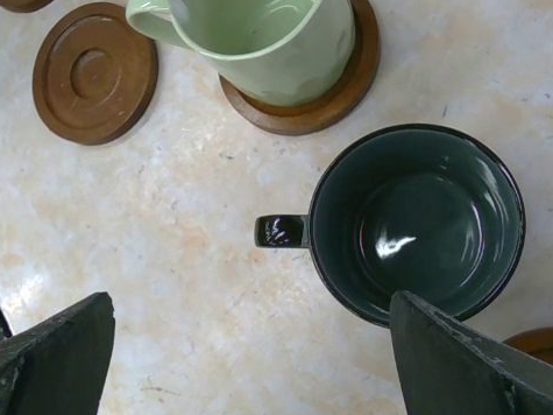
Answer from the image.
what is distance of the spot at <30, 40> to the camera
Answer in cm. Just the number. 42.2
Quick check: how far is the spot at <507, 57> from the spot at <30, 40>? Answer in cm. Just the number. 36.6
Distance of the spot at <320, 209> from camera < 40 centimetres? yes
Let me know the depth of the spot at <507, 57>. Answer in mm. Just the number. 306
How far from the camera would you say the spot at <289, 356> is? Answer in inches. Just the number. 12.8
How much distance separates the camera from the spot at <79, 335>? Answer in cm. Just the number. 11.5
